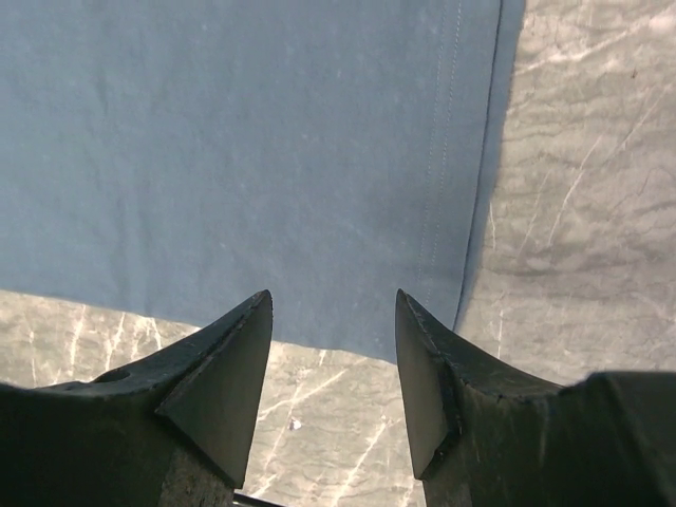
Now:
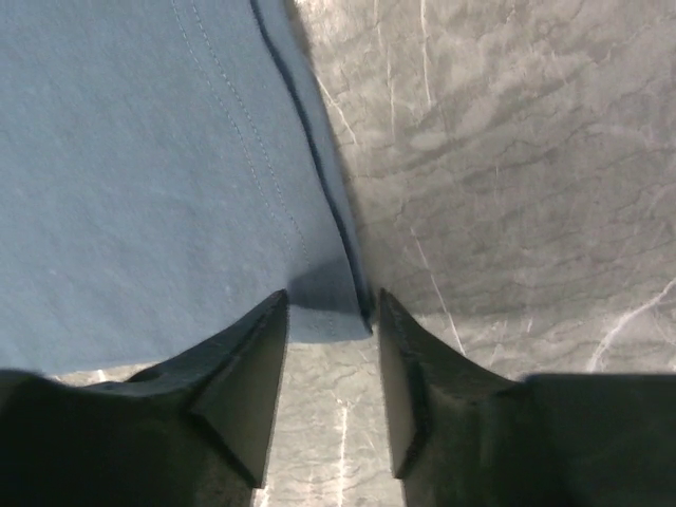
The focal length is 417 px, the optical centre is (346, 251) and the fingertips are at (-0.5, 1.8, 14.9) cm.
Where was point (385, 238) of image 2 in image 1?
[481, 311]
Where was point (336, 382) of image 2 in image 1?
[389, 401]
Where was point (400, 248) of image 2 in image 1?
[488, 321]
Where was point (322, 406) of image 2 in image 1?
[367, 417]
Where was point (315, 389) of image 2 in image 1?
[370, 401]
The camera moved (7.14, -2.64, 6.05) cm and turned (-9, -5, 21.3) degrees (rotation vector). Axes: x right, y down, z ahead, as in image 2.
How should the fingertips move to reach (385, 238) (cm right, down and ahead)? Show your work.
Same point in image 1: (481, 311)
Lens distortion: small
With the camera's turn undone = (481, 311) rotated by (9, 5, -21.3) degrees = (523, 186)
Parallax in x = 523 − 385 = 138 px
Pixels from centre = 523 − 346 = 177 px
Depth = (focal length × move right − pixels from centre × move ahead) / parallax = (417 × 7.14 − 177 × 6.05) / 138 = (2977.38 − 1070.85) / 138 = 1906.53 / 138 = 13.8 cm
Right of the camera = (x − centre x) × depth / focal length = (385 − 346) × 13.8 / 417 = 1.3 cm
Down from the camera = (y − centre y) × depth / focal length = (238 − 251) × 13.8 / 417 = -0.4 cm
Offset = (right, down, depth) − fingertips = (1.3, -0.4, 13.8) − (-0.5, 1.8, 14.9) = (1.8, -2.2, -1.1) cm
Between the fingers? no
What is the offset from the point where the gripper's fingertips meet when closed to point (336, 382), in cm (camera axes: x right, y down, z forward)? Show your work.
Same point in image 1: (389, 401)
Lens distortion: small
With the camera's turn undone = (389, 401) rotated by (9, 5, -21.3) degrees = (462, 302)
Parallax in x = 462 − 336 = 126 px
Pixels from centre = 462 − 346 = 116 px
Depth = (focal length × move right − pixels from centre × move ahead) / parallax = (417 × 7.14 − 116 × 6.05) / 126 = (2977.38 − 701.8) / 126 = 2275.58 / 126 = 18.1 cm
Right of the camera = (x − centre x) × depth / focal length = (336 − 346) × 18.1 / 417 = -0.4 cm
Down from the camera = (y − centre y) × depth / focal length = (382 − 251) × 18.1 / 417 = 5.7 cm
Offset = (right, down, depth) − fingertips = (-0.4, 5.7, 18.1) − (-0.5, 1.8, 14.9) = (0.1, 3.9, 3.2) cm
Between the fingers? no
